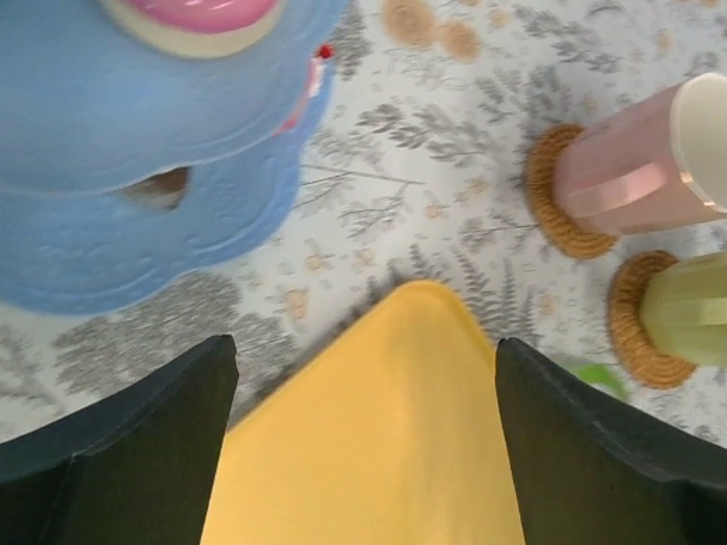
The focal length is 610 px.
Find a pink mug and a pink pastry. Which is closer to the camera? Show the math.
Pink mug: pixel (660, 170), depth: about 32.7 cm
Pink pastry: pixel (196, 7), depth: about 19.7 cm
Compare the depths: 19.7 < 32.7
Answer: pink pastry
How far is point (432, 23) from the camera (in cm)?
40.5
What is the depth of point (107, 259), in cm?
29.1
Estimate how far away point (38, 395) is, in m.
0.282
